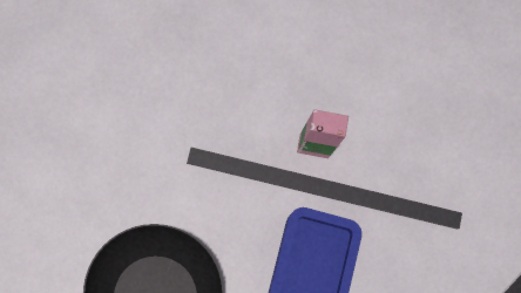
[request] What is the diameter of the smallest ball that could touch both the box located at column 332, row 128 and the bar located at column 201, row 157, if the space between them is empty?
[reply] ~0.7 inches
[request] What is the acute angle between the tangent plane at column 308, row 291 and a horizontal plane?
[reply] ~0°
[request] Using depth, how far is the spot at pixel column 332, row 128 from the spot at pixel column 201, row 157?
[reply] ~4.6 inches
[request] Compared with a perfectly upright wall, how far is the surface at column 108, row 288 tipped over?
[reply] ~40°
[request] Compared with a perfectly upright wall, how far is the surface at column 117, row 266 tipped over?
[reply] ~39°
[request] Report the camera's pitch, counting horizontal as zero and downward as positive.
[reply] ~74°
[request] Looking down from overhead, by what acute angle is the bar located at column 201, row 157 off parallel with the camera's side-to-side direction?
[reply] ~13°
